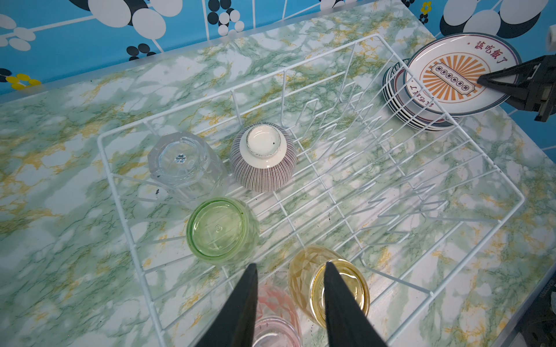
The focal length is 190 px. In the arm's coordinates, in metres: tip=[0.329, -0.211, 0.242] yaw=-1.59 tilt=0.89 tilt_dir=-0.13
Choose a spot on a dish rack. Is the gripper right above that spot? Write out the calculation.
Dish rack: at (389, 186)
Where the gripper would land: (267, 259)
Gap right in the picture ~ 0.229 m
Gap up in the picture ~ 0.118 m
Picture right, in the arm's axes = (cos(yaw), sin(yaw)) = (cos(-1.59), sin(-1.59)) = (-0.019, -1.000)
Picture up, in the arm's axes = (-sin(yaw), cos(yaw)) = (1.000, -0.019)
Move = gap right * picture right + gap up * picture up = 0.229 * (-0.019, -1.000) + 0.118 * (1.000, -0.019) = (0.114, -0.231) m
Target = tip + move = (0.329, -0.211) + (0.114, -0.231) = (0.443, -0.442) m
Length of the move = sqrt(0.114**2 + (-0.231)**2) = 0.258 m
Lined up (within 0.02 m)? 0.258 >= 0.02, so no
